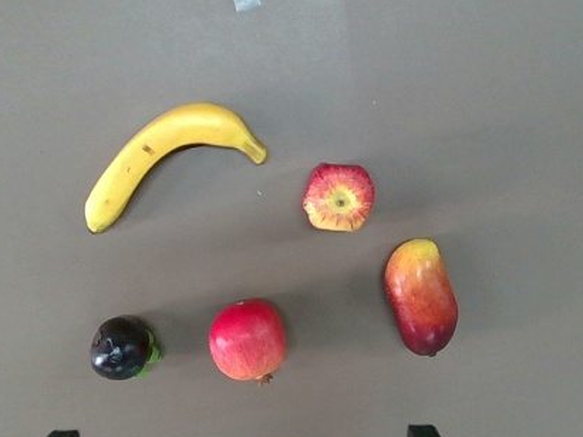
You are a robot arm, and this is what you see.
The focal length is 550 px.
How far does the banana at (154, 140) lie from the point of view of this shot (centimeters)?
That's 50.9 cm.
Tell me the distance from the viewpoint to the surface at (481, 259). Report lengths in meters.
It's 0.583 m away.
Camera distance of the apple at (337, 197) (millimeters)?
Estimated at 503 mm.
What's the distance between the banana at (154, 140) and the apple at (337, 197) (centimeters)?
About 17.7 cm apart.
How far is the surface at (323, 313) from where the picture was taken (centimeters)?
It's 59.1 cm away.
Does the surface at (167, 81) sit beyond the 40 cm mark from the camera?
Yep.
